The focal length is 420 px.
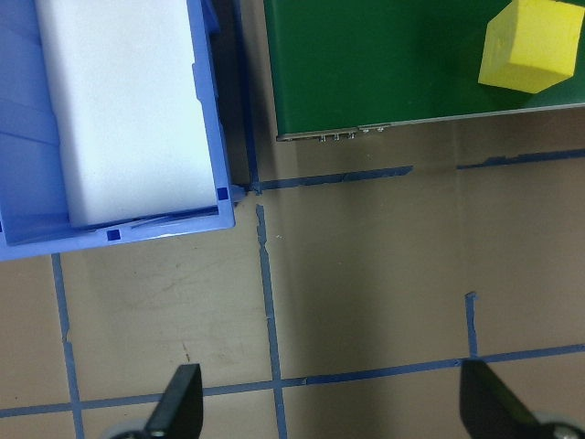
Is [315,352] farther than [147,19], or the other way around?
[315,352]

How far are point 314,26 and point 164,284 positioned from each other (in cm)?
32.7

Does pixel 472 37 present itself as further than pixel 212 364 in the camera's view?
No

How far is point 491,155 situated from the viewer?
0.49 m

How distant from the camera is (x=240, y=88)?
18.97 inches

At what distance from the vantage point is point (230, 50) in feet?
1.57

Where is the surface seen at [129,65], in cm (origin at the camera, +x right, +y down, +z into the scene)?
(-17.7, -16.4, 44.9)

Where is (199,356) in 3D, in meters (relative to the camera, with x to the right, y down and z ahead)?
(-0.114, 0.162, 0.502)

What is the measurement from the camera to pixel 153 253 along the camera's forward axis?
1.617 feet

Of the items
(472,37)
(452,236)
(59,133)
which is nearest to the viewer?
(472,37)

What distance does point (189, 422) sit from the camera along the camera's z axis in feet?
0.41

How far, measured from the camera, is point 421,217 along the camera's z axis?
0.49 meters

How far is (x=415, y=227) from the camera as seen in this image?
0.49 m

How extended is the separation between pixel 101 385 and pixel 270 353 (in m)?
0.20

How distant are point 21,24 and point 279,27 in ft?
0.84

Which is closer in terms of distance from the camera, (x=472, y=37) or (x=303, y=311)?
(x=472, y=37)

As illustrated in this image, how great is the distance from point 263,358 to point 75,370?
0.734 feet

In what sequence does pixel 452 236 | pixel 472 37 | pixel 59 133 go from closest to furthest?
pixel 472 37, pixel 59 133, pixel 452 236

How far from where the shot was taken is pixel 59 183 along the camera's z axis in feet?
1.46

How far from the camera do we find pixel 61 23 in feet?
1.45

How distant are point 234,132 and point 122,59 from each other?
5.41 inches

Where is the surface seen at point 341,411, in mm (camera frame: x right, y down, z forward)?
(54, 230, 509)

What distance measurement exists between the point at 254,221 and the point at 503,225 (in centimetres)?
29.1
